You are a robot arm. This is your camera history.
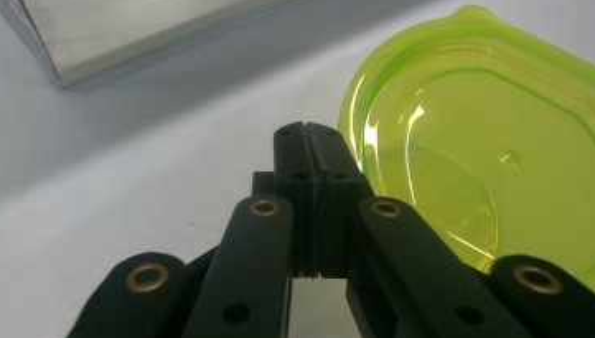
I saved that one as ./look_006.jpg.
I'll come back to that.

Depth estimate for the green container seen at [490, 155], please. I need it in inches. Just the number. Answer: 6.9
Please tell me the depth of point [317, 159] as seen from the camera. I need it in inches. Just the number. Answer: 3.9
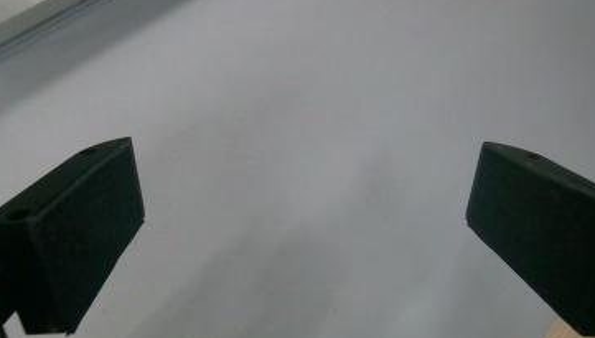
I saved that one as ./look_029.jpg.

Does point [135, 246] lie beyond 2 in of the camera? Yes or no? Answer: Yes
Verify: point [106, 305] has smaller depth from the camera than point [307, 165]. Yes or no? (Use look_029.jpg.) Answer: Yes
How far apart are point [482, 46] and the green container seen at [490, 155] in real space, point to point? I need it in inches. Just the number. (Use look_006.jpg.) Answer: 2.4
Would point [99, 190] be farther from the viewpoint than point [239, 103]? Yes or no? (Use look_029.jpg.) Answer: No
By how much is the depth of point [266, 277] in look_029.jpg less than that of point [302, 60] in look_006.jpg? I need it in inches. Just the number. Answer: 2.4
